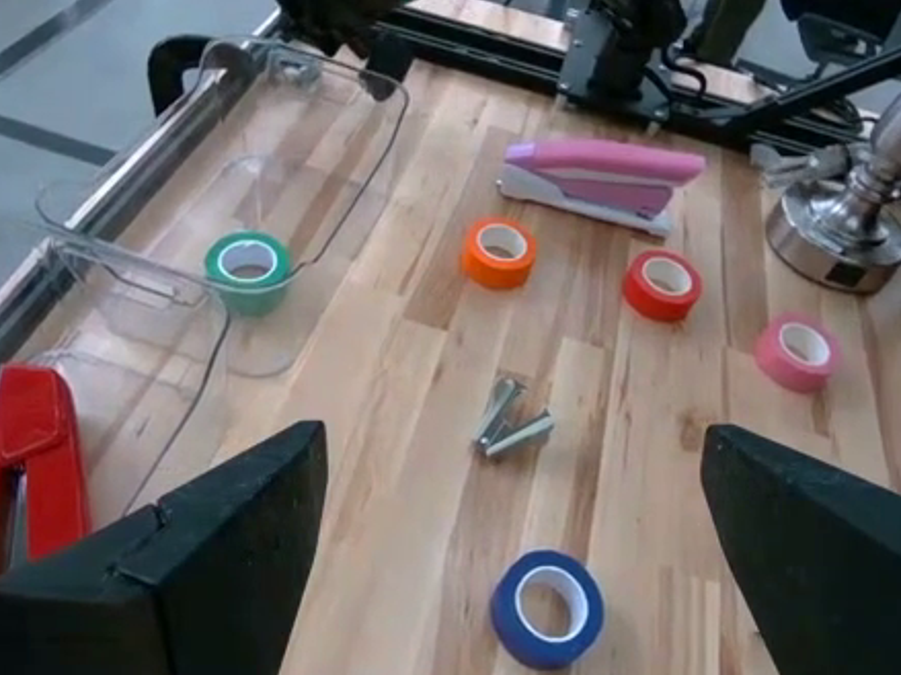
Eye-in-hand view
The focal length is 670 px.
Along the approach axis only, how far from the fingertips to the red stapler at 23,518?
19.2 cm
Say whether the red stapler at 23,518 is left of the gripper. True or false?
True
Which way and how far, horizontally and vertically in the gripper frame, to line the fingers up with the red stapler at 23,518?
Left by 23.5 cm; down by 14.2 cm
